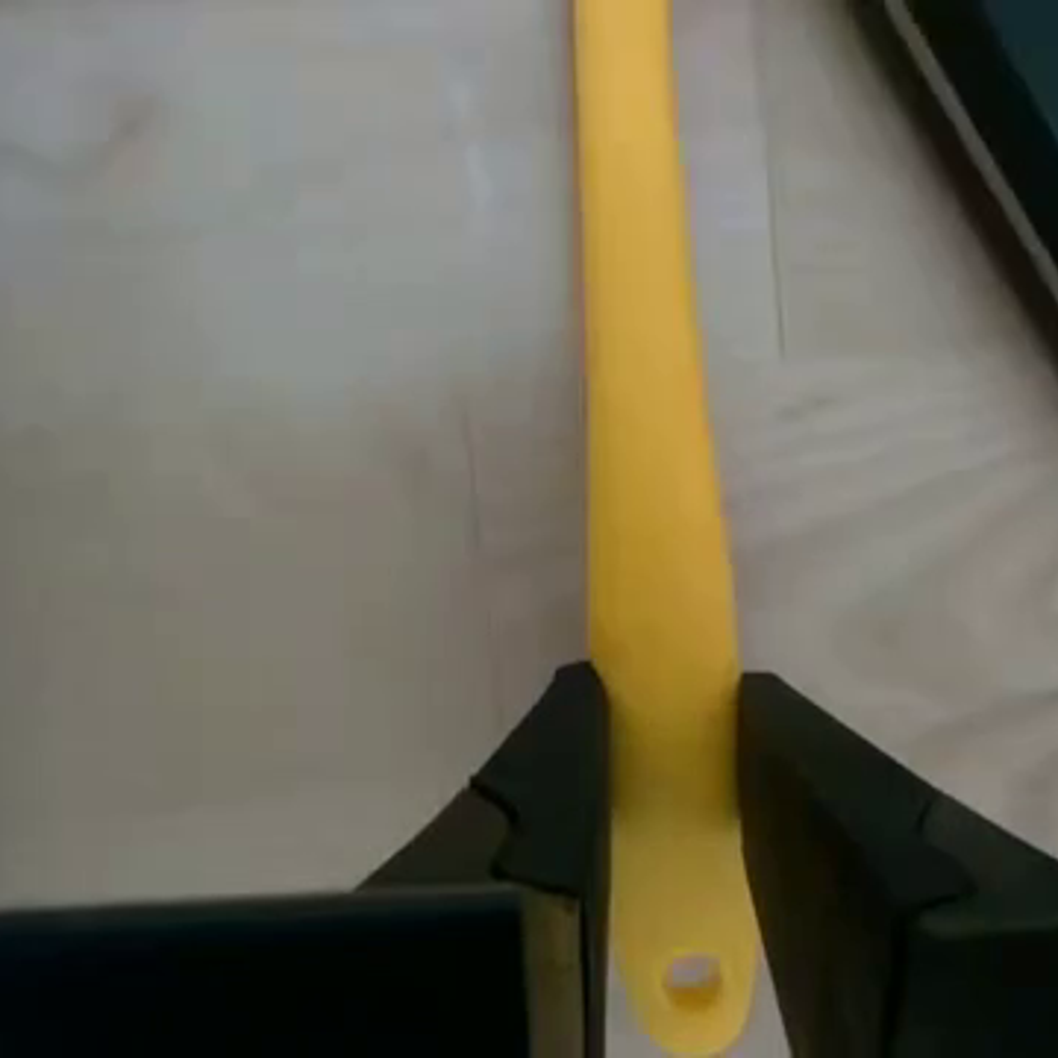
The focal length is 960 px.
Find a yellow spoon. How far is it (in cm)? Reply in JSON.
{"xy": [659, 586], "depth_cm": 9.9}
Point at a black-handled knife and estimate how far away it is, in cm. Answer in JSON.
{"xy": [1053, 74], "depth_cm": 9.7}
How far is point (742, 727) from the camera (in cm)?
9.5
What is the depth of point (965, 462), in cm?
11.4
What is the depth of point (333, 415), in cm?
10.9
